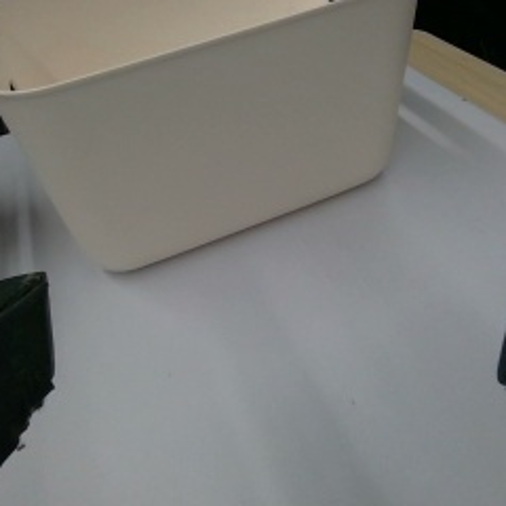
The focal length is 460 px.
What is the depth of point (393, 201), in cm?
33.8
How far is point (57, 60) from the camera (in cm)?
36.6
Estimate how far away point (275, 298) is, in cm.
29.6
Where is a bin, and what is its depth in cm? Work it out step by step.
Pixel: (226, 135)
Edges: (13, 135), (393, 135)
Size in the image = 393 − 13 = 380 px
Real size ≈ 24.4 cm
Distance from the camera = focal length × real size / size in the image = 460 × 24.4 / 380 = 29.5 cm
